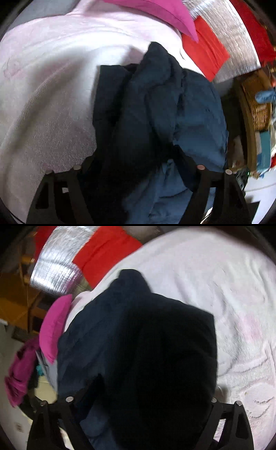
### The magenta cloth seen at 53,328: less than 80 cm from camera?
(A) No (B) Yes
B

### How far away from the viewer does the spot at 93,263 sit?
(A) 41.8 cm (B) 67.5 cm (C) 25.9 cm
A

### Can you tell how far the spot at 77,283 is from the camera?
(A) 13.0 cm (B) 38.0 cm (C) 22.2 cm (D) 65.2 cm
D

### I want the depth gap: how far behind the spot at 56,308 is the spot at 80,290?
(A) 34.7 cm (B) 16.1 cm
A

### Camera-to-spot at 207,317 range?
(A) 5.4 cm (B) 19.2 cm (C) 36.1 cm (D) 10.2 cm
D

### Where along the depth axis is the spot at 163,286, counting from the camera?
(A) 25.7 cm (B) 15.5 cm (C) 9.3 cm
B

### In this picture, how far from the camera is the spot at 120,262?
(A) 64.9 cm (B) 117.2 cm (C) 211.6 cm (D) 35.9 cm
D

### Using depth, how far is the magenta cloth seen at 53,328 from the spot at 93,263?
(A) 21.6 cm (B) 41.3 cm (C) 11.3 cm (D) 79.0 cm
B

